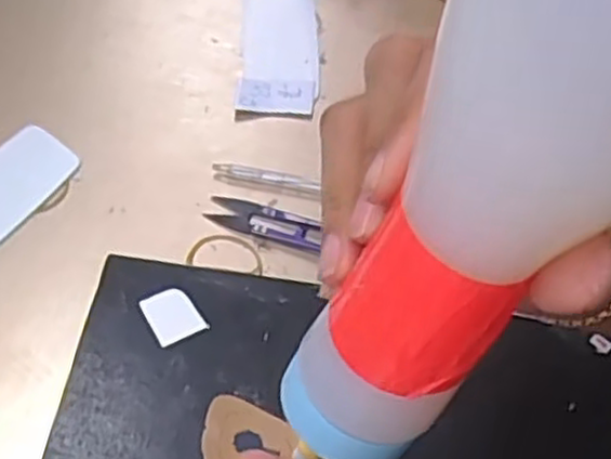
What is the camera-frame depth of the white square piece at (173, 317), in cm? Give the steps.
Edge pixels: (161, 291), (185, 340)
Actual size across the line of sight: about 3.1 cm
Size in pixels = sqrt((185 - 161)^2 + (340 - 291)^2) = 55 px
Focal length: about 800 px
Depth = focal length * actual size / size in pixels = 800 * 3.1 / 55 = 45.1 cm
